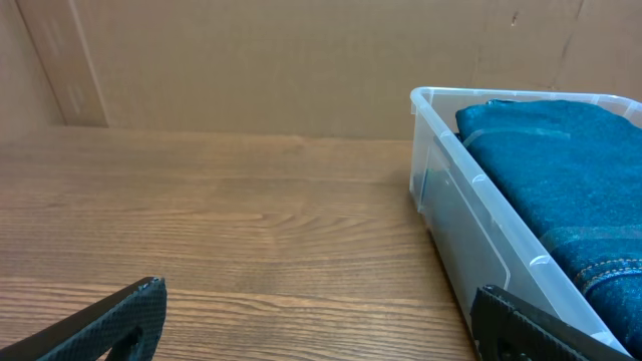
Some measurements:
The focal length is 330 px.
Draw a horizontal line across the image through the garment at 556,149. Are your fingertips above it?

No.

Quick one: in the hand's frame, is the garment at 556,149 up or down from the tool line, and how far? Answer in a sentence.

It's 28 mm down.

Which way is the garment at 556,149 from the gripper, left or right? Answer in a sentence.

It's right for the garment at 556,149.

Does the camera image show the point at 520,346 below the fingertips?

Yes.

